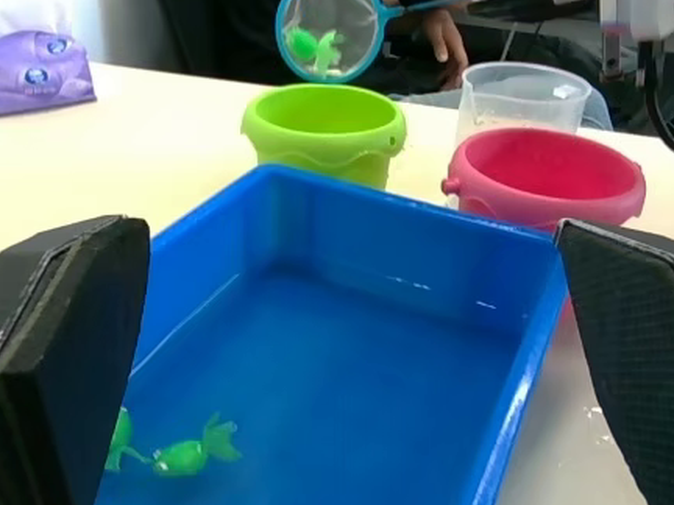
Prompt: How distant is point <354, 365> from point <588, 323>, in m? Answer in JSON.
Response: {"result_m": 0.247}

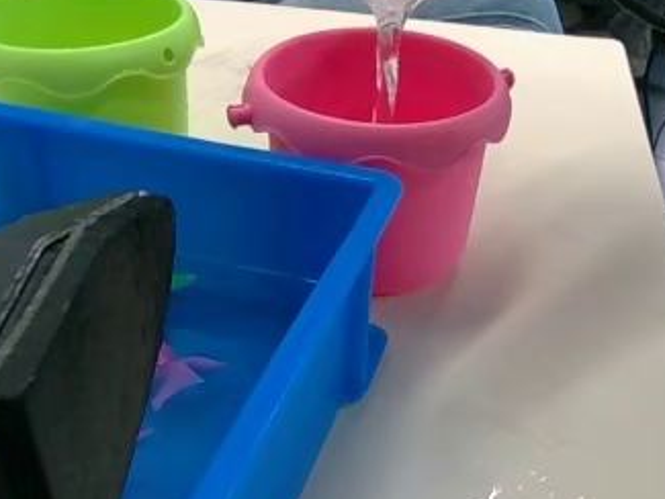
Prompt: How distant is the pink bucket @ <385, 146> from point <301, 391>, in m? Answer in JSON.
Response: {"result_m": 0.113}

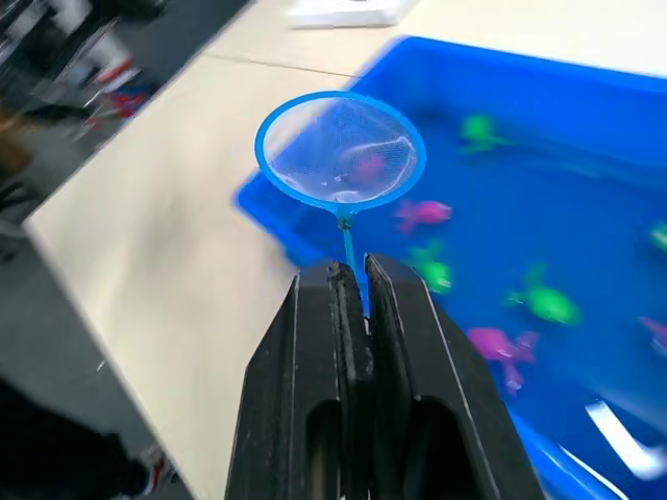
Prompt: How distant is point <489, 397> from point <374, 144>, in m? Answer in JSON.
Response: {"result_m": 0.148}

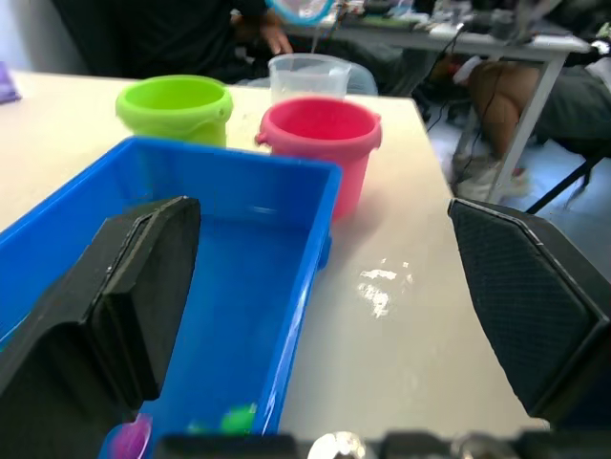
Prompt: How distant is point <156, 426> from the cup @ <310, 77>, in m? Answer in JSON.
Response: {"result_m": 0.423}

